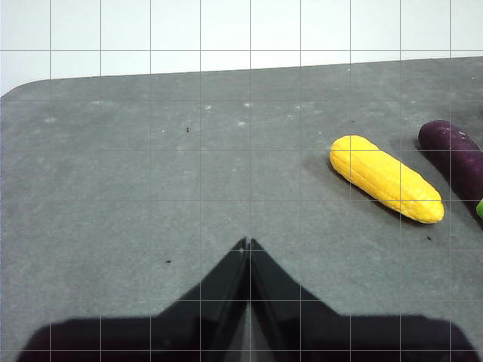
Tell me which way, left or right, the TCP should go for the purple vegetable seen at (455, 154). Right, as far as I can tell.
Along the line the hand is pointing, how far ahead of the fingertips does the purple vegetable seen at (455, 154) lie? Roughly 22.4 cm.
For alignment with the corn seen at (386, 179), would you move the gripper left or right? Should be right.
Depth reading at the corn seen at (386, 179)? Close to 31.4 cm.
